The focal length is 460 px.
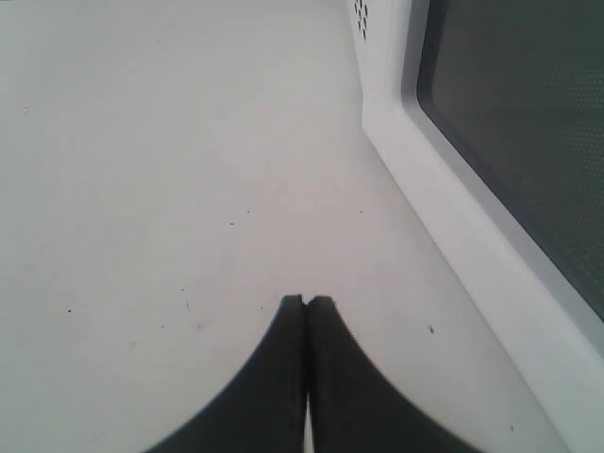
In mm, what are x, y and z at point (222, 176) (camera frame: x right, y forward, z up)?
(-60, 354, 23)

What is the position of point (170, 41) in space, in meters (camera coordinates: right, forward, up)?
(-0.148, 0.532, 0.186)

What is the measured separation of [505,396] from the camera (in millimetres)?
226

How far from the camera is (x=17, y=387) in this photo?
23.2cm

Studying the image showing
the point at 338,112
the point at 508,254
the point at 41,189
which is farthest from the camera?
the point at 338,112

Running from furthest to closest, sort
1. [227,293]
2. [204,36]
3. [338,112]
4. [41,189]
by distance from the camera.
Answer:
[204,36]
[338,112]
[41,189]
[227,293]

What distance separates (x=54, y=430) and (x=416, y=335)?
0.183 m

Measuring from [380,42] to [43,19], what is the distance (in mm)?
482

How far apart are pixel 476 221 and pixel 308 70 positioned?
11.74 inches

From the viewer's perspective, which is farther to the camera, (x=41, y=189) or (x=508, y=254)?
(x=41, y=189)

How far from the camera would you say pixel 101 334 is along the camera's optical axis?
0.253 metres

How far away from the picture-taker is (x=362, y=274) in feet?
0.926

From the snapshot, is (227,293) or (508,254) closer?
(508,254)

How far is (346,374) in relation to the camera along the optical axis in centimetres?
8.0

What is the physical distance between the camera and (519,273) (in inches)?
8.08

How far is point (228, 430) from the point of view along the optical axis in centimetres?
6.3

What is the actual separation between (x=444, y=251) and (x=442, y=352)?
66 millimetres

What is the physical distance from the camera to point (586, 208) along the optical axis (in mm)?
174

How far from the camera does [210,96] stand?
44.3 centimetres

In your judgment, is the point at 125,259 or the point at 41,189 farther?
the point at 41,189

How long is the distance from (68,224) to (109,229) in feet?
0.098

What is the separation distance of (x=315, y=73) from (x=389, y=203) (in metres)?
0.202

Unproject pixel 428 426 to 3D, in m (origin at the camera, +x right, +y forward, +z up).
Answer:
(0.018, 0.066, -0.031)
